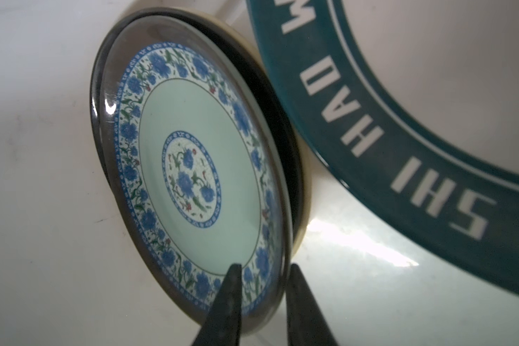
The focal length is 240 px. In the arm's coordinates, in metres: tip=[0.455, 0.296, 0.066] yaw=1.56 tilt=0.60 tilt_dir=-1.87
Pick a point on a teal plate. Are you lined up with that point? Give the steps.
Teal plate: pixel (196, 170)
Where the gripper would land if it went straight down: (273, 259)
Error right in the image: about -0.058 m
Error up in the image: about 0.019 m
Image right, in the arm's axes = (cos(yaw), sin(yaw)) = (cos(1.56), sin(1.56)) = (0.011, 1.000)
Image up, in the arm's axes = (-sin(yaw), cos(yaw)) = (-1.000, 0.011)
Move = error right * image right + error up * image up = -0.058 * (0.011, 1.000) + 0.019 * (-1.000, 0.011) = (-0.020, -0.058) m
Target = tip + move = (0.455, 0.296) + (-0.020, -0.058) = (0.435, 0.238) m
Distance to move = sqrt((-0.020)^2 + (-0.058)^2) = 0.061 m
Lined up (within 0.02 m)? 0.061 >= 0.02, so no
